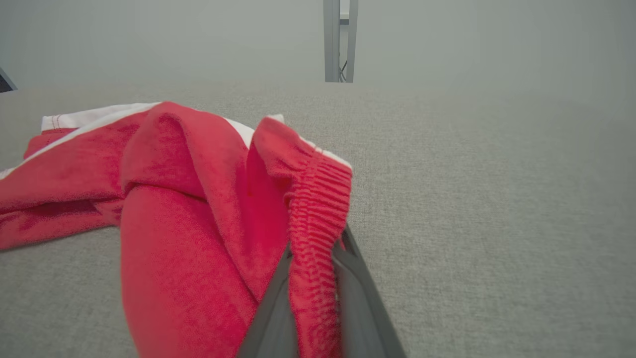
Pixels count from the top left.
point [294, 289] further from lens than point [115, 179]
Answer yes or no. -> no
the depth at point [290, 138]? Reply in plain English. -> Somewhere near 0.093 m.
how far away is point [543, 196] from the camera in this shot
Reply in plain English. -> 0.162 m from the camera.
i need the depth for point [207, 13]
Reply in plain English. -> I'd say 0.538 m.
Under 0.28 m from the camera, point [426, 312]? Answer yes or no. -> yes
